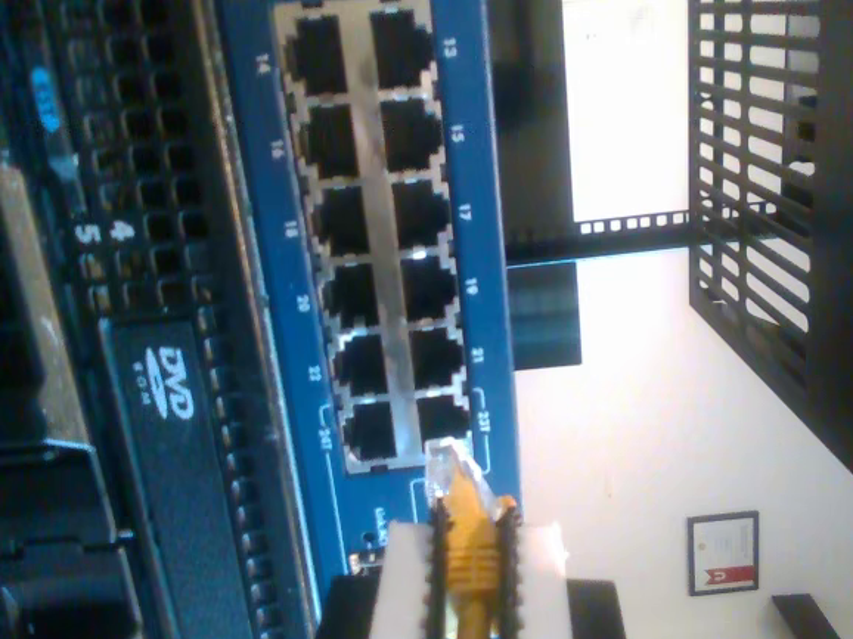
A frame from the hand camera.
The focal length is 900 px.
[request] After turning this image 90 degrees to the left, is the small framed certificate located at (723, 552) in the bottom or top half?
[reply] top
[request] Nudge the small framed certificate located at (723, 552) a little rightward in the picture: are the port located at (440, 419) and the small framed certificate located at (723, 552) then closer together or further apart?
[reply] further apart
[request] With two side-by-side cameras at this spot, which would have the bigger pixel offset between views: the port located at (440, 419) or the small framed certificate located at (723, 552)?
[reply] the port
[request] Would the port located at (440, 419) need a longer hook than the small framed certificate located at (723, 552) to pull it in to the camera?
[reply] no
